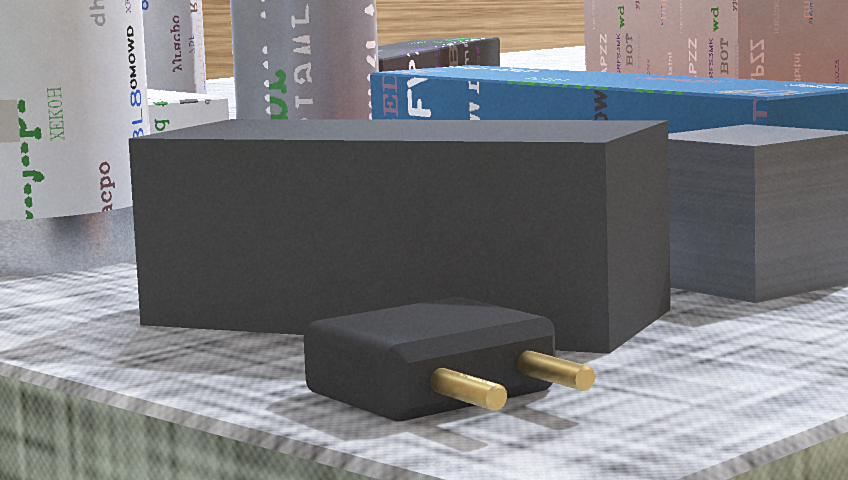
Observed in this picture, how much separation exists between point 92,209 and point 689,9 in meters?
0.330

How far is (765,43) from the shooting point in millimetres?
679

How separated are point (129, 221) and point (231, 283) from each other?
0.349 ft

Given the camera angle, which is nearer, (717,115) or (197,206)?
(197,206)

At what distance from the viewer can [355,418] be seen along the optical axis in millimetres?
297

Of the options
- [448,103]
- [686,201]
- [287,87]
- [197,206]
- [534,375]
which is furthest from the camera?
[287,87]

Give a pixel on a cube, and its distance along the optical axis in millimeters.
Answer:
(758, 211), 379 millimeters

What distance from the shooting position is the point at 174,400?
1.029ft

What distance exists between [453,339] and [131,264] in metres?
0.188

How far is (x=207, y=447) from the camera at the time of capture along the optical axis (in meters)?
0.299

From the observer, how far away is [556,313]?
34.1 centimetres

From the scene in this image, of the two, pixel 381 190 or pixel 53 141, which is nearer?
pixel 381 190

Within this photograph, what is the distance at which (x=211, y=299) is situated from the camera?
37.4 cm

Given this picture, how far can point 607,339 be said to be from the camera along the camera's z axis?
0.338 metres

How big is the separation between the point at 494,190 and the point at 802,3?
37.6cm

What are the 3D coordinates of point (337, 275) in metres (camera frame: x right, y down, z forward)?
(-0.018, 0.008, 0.360)

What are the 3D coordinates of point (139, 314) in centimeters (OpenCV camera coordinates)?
(-6.6, 1.7, 39.5)

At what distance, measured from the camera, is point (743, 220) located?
38.2 cm
